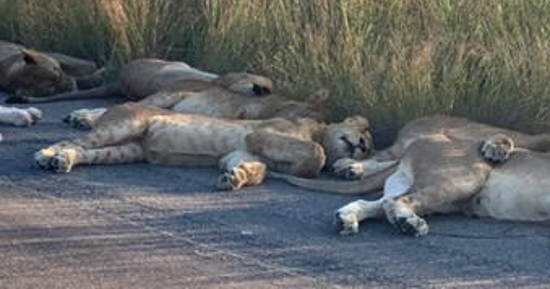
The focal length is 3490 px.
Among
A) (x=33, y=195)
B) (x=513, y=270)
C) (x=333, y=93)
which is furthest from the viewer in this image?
(x=333, y=93)

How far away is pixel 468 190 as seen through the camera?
1608 cm

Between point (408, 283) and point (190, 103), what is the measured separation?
6.35m

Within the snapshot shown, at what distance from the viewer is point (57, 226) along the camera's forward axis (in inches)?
611

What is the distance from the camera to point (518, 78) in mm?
18968

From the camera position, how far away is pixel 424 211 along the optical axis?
15914 mm

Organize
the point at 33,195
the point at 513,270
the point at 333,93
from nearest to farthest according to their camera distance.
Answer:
the point at 513,270
the point at 33,195
the point at 333,93

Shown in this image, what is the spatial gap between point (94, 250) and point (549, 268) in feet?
6.28

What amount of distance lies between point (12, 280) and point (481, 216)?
321 cm

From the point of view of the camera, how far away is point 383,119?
19556mm

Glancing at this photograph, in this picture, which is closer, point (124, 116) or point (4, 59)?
point (124, 116)

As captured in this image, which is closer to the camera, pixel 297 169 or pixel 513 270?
pixel 513 270

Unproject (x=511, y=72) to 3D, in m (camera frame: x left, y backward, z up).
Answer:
(-1.29, -19.03, 0.39)

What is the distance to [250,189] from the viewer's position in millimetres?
17206

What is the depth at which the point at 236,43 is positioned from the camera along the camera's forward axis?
2263 cm

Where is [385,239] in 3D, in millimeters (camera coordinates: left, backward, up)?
(-482, -15237, -414)

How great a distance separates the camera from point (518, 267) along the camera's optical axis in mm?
14222

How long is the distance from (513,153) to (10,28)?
9.27 metres

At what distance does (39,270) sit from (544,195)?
2.93 m

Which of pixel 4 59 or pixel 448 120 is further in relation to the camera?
pixel 4 59

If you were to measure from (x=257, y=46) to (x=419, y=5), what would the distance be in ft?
3.86

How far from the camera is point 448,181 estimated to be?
52.6 ft

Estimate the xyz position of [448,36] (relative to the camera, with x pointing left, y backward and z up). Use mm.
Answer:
(-1014, -20379, 630)
